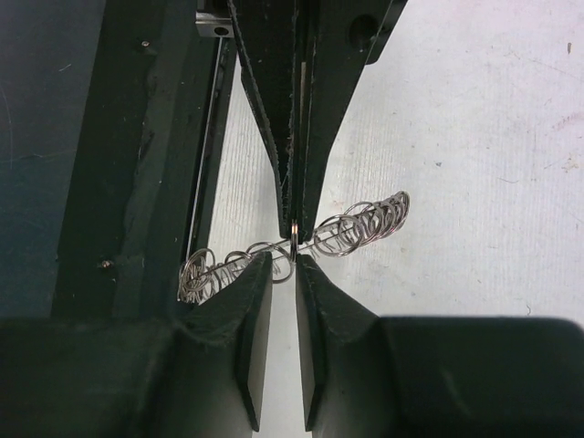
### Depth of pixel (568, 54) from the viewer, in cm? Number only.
36.7

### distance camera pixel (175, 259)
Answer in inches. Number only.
14.3

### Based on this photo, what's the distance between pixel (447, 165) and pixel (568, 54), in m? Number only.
0.174

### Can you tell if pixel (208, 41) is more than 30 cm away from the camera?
Yes

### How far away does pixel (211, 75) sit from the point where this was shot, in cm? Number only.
38.9

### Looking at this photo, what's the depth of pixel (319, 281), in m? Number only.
0.110

